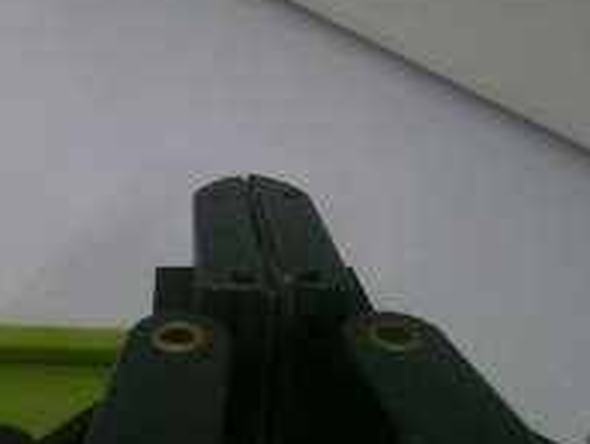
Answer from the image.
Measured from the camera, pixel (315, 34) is 15.3 cm away.
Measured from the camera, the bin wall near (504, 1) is 12.3 cm away.
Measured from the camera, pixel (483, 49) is 13.4 cm away.
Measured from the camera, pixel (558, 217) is 14.1 cm away.
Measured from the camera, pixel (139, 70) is 14.0 cm away.
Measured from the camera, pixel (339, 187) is 13.5 cm away.
